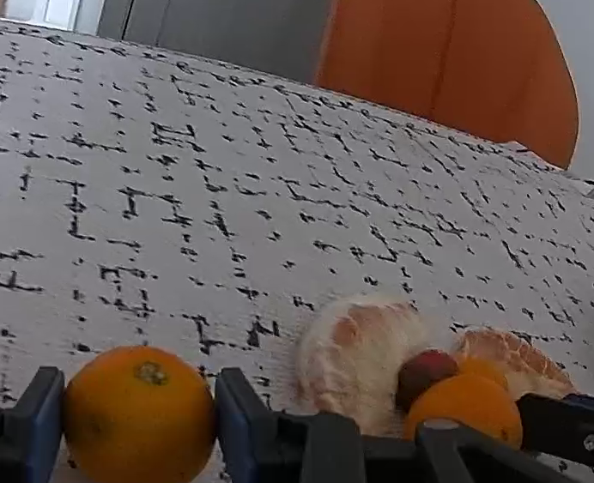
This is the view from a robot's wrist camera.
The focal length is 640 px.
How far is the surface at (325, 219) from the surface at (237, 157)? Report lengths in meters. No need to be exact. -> 0.06
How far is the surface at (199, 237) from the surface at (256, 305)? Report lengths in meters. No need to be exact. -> 0.04
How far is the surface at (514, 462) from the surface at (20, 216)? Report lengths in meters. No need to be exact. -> 0.20
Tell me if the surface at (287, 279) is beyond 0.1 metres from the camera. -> Yes.
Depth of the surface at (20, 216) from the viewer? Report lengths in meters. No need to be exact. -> 0.23
